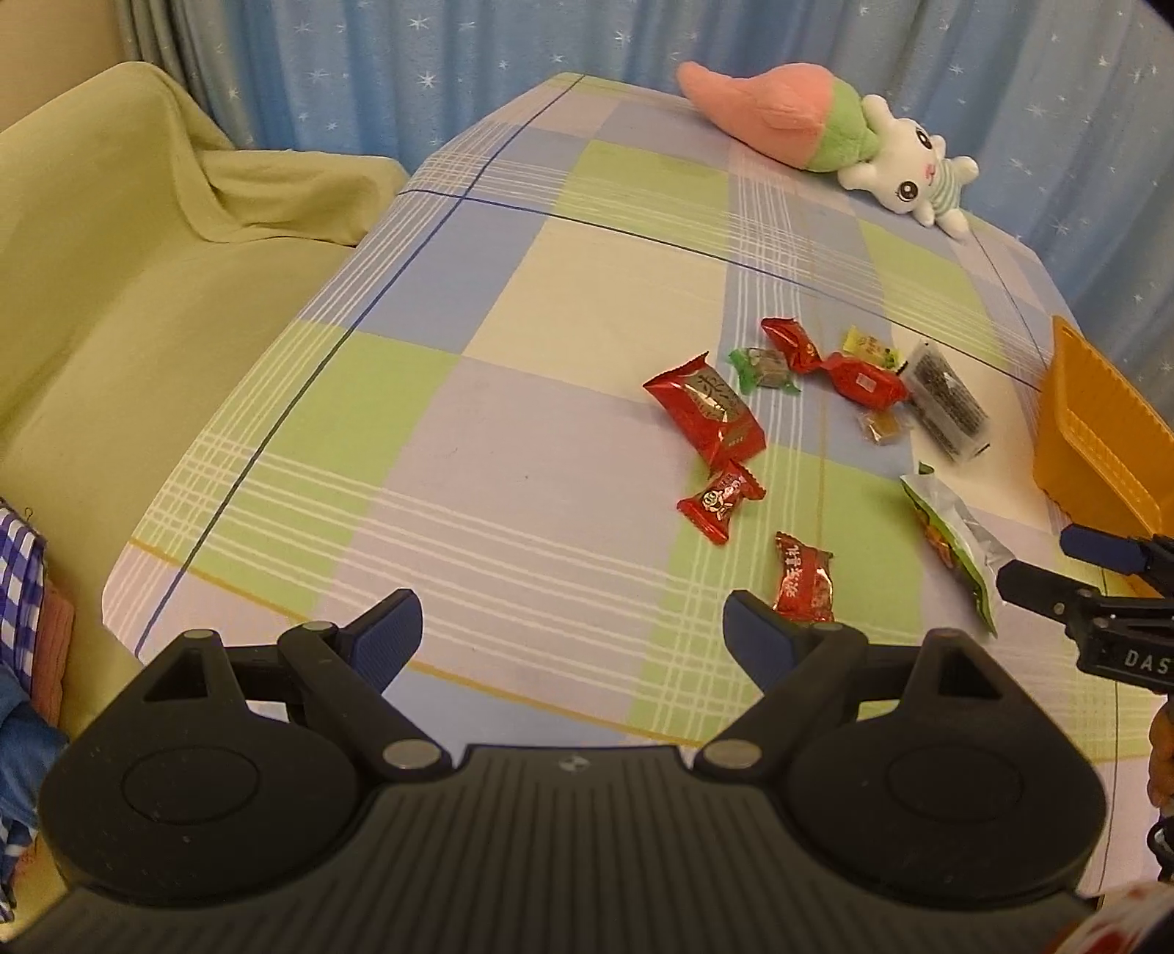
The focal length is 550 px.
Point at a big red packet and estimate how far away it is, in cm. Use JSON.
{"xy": [705, 415], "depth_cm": 28.1}
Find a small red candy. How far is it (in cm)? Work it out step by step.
Location: (721, 501)
Edge pixels: (697, 527), (750, 471)
Span in the image = √((750 − 697)² + (527 − 471)²) = 77 px
Real span ≈ 3.9 cm
Distance from the camera = focal length × real span ÷ span in the image = 550 × 3.9 ÷ 77 = 27.9 cm
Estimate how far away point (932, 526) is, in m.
0.268
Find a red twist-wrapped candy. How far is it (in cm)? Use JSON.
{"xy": [833, 368], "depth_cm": 32.6}
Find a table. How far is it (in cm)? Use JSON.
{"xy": [514, 456], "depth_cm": 28.5}
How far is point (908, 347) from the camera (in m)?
0.380
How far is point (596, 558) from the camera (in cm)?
25.8
